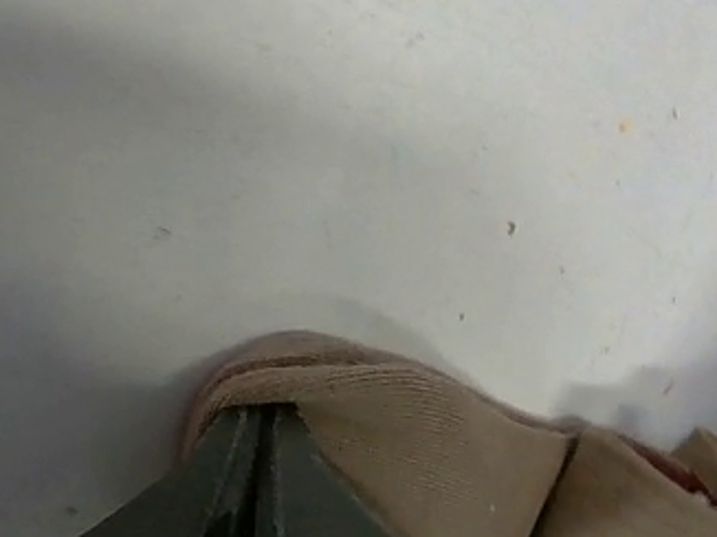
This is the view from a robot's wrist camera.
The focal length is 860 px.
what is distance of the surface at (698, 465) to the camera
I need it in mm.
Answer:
roughly 235 millimetres
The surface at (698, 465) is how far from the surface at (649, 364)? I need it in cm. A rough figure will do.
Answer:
roughly 3 centimetres
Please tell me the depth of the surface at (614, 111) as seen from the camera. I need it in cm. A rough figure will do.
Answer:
roughly 21 centimetres
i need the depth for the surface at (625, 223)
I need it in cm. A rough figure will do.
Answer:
roughly 23 centimetres
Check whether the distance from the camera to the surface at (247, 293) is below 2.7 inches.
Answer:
no
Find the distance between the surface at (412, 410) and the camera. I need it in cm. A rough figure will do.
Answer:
roughly 17 centimetres
